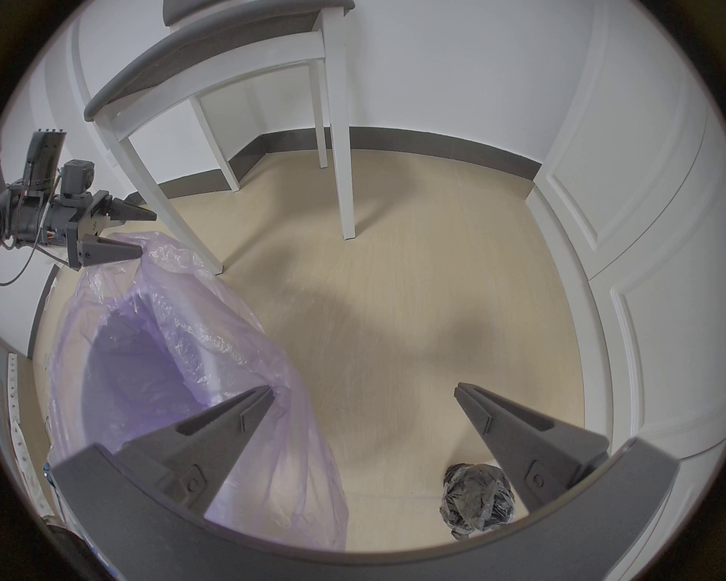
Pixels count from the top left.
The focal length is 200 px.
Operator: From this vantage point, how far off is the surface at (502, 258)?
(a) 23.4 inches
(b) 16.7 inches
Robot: (b) 16.7 inches
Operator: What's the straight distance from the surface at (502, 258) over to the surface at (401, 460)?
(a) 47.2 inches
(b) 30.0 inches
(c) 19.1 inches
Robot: (c) 19.1 inches
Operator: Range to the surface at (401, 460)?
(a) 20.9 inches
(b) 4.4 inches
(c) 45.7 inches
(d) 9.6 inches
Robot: (d) 9.6 inches
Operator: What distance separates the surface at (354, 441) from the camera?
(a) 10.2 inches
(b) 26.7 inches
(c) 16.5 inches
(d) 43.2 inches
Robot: (a) 10.2 inches
